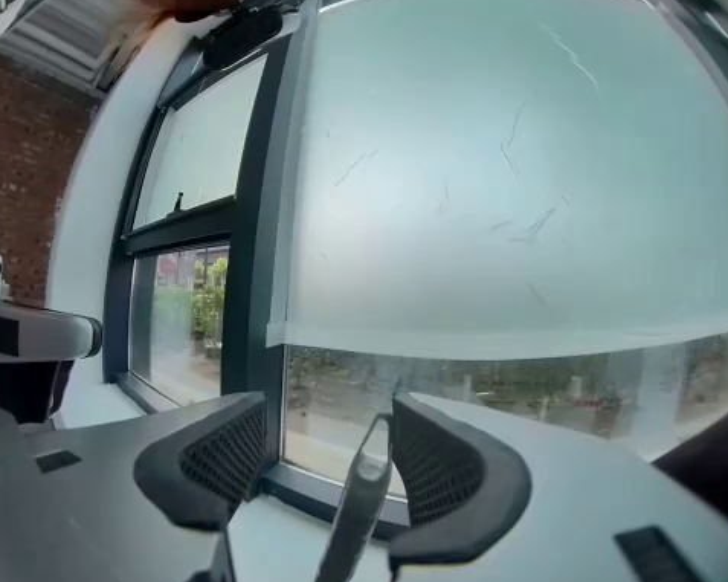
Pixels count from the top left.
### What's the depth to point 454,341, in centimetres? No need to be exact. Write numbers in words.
forty-four centimetres

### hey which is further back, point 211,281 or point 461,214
point 211,281

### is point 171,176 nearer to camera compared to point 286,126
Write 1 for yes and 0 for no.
0

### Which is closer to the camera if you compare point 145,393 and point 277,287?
point 277,287

